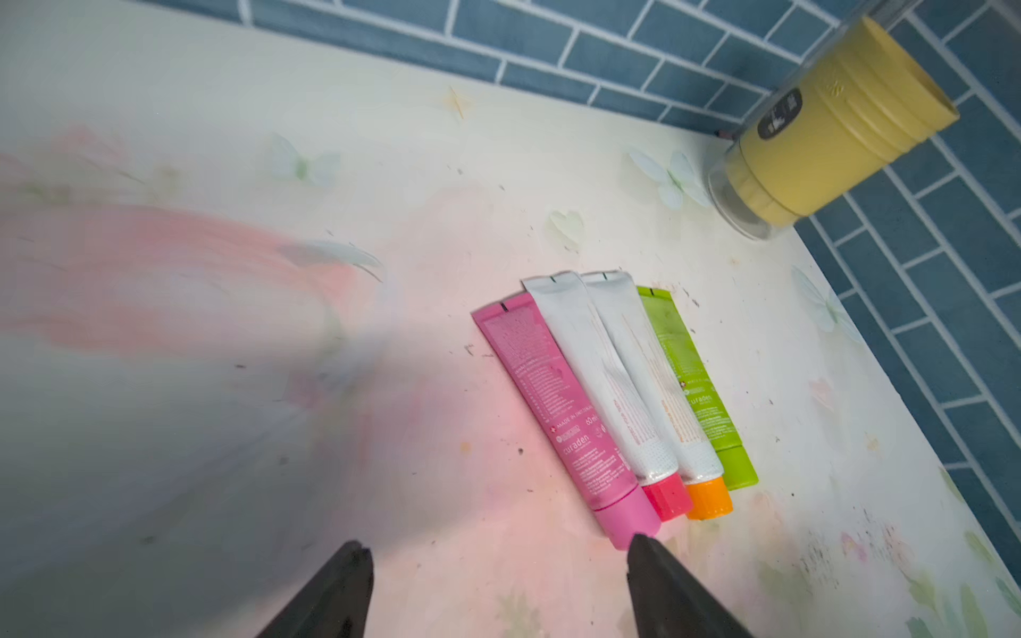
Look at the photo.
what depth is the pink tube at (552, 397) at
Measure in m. about 0.21 m
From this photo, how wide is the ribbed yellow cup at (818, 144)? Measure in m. about 0.11 m
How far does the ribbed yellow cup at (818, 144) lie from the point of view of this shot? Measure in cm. about 33 cm
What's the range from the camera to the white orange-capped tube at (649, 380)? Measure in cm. about 23 cm
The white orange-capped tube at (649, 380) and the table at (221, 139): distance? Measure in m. about 0.29 m
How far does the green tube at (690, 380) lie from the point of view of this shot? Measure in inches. about 10 in
